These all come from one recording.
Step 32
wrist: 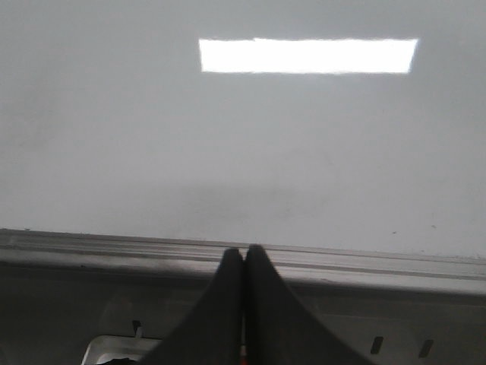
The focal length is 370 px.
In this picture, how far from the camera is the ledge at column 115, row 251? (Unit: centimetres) Measured from the camera, the ledge at column 115, row 251 is 21.0 cm away.
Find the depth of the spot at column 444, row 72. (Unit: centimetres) Along the camera's viewing axis, the spot at column 444, row 72 is 21.7 cm out.
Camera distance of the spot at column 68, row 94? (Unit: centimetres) The spot at column 68, row 94 lies at roughly 23.2 cm from the camera.
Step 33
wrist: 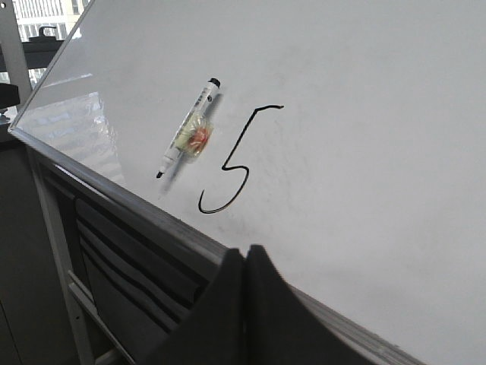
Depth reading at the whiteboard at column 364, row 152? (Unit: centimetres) In camera coordinates, the whiteboard at column 364, row 152 has a depth of 30.7 cm.
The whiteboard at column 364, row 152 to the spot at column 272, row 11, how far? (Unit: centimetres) In the real scene, the whiteboard at column 364, row 152 and the spot at column 272, row 11 are separated by 23.9 cm, point to point.
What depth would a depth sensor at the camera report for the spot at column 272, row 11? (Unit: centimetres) Seen from the camera, the spot at column 272, row 11 lies at a depth of 45.2 cm.
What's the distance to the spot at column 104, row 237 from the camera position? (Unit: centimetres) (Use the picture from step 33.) The depth at the spot at column 104, row 237 is 59.3 cm.
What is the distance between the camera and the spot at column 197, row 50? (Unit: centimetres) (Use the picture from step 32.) Along the camera's viewing axis, the spot at column 197, row 50 is 23.1 cm out.
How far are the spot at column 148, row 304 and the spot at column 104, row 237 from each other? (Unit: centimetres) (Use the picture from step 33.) The segment joining the spot at column 148, row 304 and the spot at column 104, row 237 has a length of 12.7 cm.
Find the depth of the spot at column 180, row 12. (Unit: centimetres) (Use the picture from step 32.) The range from the camera to the spot at column 180, row 12 is 23.6 cm.
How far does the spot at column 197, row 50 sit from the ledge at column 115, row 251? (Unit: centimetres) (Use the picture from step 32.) The vector from the ledge at column 115, row 251 to the spot at column 197, row 50 has a length of 12.9 cm.
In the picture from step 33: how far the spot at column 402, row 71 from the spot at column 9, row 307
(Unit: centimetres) A string stretched from the spot at column 402, row 71 to the spot at column 9, row 307 would measure 111.4 cm.
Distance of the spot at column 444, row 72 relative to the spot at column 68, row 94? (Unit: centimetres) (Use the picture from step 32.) A string stretched from the spot at column 68, row 94 to the spot at column 444, row 72 would measure 22.5 cm.
